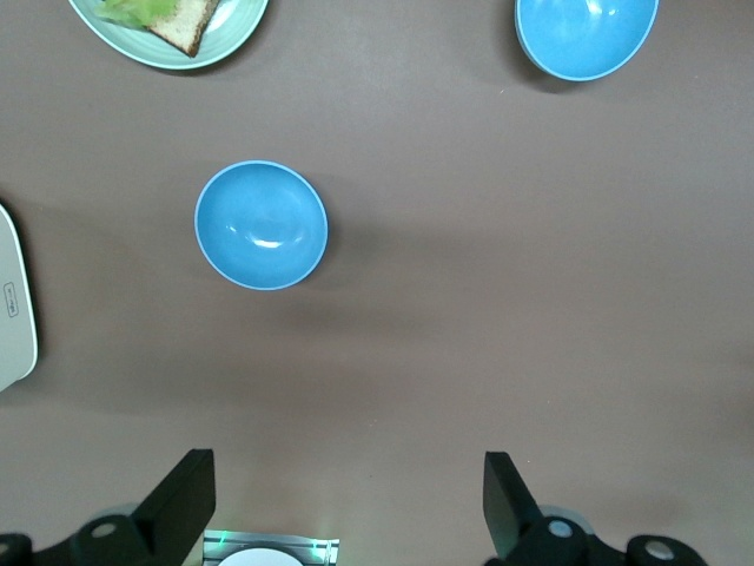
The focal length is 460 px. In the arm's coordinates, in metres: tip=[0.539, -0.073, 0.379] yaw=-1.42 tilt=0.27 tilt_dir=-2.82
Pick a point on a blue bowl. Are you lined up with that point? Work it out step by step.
Blue bowl: pixel (260, 218)
Where the gripper would land: (355, 227)
Error right in the picture ≈ -0.102 m
Error up in the picture ≈ 0.017 m
Picture right, in the arm's axes = (cos(yaw), sin(yaw)) = (cos(-1.42), sin(-1.42)) = (0.150, -0.989)
Picture up, in the arm's axes = (-sin(yaw), cos(yaw)) = (0.989, 0.150)
Move = error right × picture right + error up × picture up = -0.102 × (0.150, -0.989) + 0.017 × (0.989, 0.150) = (0.002, 0.103) m
Goal = tip + move = (0.539, -0.073) + (0.002, 0.103) = (0.541, 0.030) m
Distance to move = √(0.002² + 0.103²) = 0.103 m
Lined up (within 0.02 m)? 0.103 ≥ 0.02, so no
